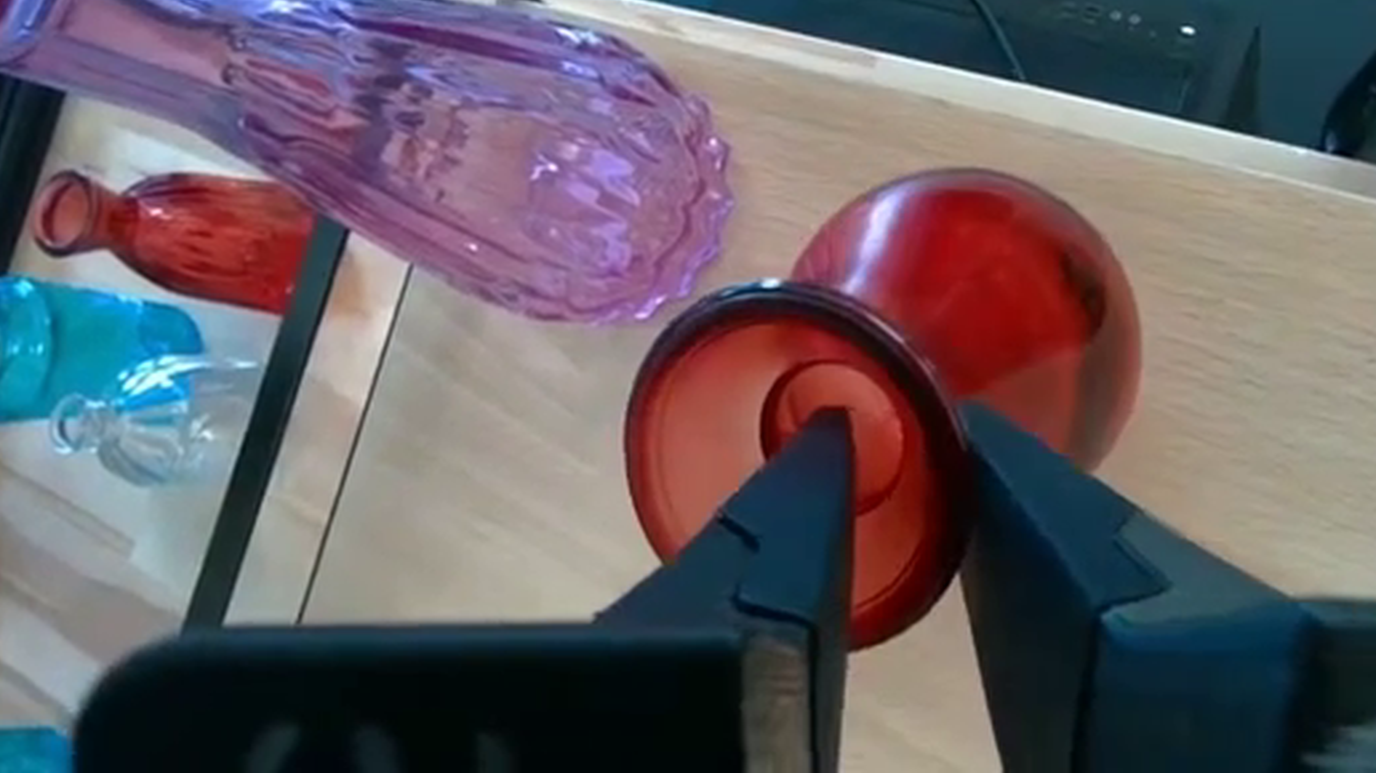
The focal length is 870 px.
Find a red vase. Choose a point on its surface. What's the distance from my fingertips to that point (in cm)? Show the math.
Where the fingertips would meet: pixel (904, 440), depth: about 10.9 cm
Red vase: pixel (206, 230), depth: about 39.7 cm
Forward = object depth - fingertip depth = 39.7 - 10.9 = 28.8 cm
Right of the fingertips: about -29.5 cm
Down from the fingertips: about -4.7 cm
Total distance = sqrt(forward^2 + right^2 + down^2) = sqrt(28.8^2 + (-29.5)^2 + (-4.7)^2) = 41.5 cm
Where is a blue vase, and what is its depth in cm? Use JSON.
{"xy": [46, 337], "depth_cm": 40.4}
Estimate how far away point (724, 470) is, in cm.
10.7
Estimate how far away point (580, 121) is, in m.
0.17
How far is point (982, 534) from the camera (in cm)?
8.8
